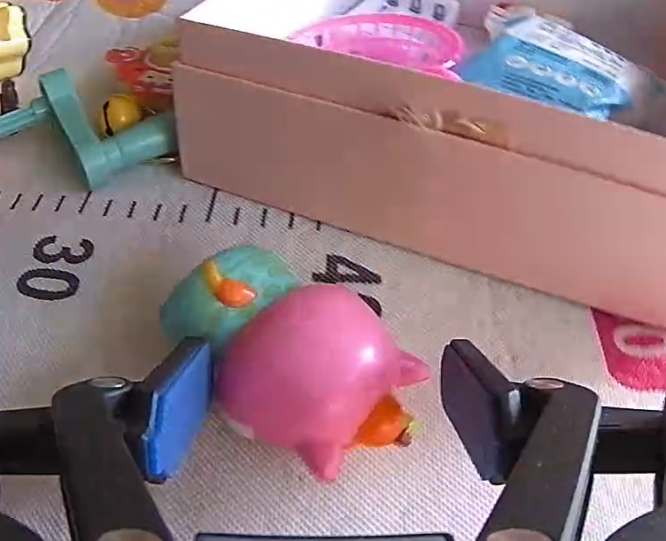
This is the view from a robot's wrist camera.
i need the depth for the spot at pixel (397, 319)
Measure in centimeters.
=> That's 21.0 centimeters.
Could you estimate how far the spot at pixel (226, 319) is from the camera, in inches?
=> 6.0 inches or so.
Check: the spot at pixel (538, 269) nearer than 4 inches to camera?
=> No
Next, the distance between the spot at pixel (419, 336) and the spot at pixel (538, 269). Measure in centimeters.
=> Estimated: 4.6 centimeters.
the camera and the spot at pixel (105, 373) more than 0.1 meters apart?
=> Yes
